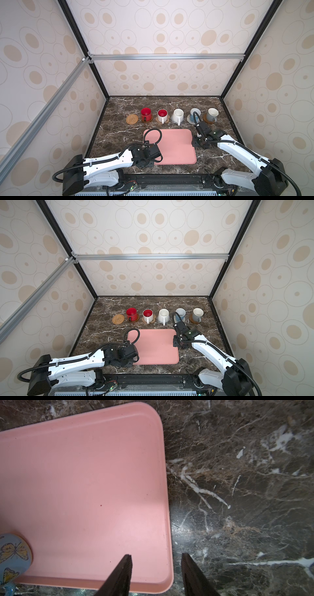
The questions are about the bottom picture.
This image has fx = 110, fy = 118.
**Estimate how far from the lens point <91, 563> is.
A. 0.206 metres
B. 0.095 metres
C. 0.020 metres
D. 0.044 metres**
A

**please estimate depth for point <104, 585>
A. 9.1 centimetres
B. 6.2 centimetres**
B

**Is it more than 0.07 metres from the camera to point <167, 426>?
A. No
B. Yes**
B

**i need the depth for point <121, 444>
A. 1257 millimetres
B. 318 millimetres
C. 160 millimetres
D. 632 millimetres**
C

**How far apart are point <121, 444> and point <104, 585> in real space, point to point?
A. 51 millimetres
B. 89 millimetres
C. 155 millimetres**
C

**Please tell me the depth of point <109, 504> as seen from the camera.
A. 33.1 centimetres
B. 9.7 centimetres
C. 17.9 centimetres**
C

